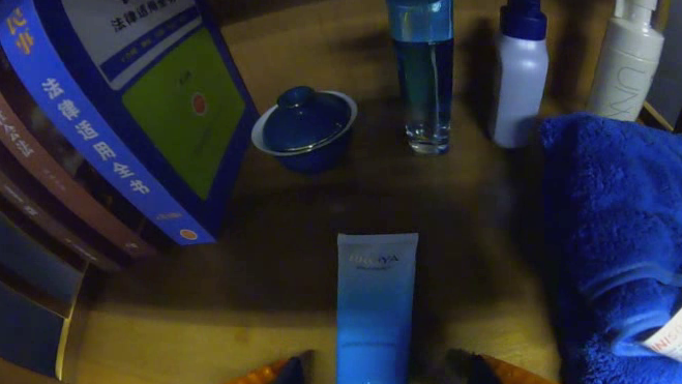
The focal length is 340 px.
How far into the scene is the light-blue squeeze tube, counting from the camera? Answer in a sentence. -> The z-distance from the camera to the light-blue squeeze tube is 14.7 centimetres.
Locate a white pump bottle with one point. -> [629, 49]
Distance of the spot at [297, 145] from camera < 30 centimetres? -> yes
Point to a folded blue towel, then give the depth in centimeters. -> [648, 229], 8.5 centimetres
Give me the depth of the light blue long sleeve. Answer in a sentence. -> I can't find the light blue long sleeve in this picture.
